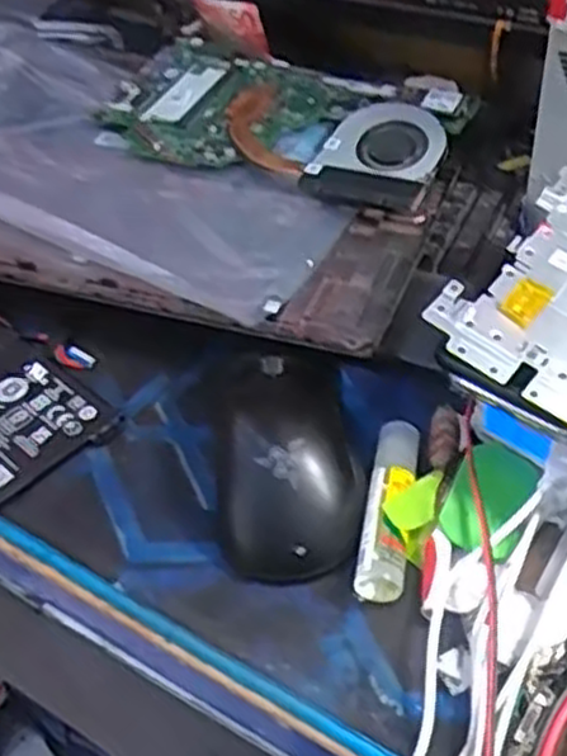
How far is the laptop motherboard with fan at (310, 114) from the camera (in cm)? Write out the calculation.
Edges: (120, 87), (446, 155)
Real size ~ 20.8 cm
Size in the image = sqrt((446 - 120)**2 + (155 - 87)**2) = 333 px
Focal length ~ 900 px
Depth = focal length * real size / size in the image = 900 * 20.8 / 333 = 56.2 cm
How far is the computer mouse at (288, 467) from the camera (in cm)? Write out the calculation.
Edges: (277, 353), (290, 583)
Real size ~ 10.5 cm
Size in the image = sqrt((290 - 277)**2 + (583 - 353)**2) = 230 px
Depth = focal length * real size / size in the image = 900 * 10.5 / 230 = 41.1 cm
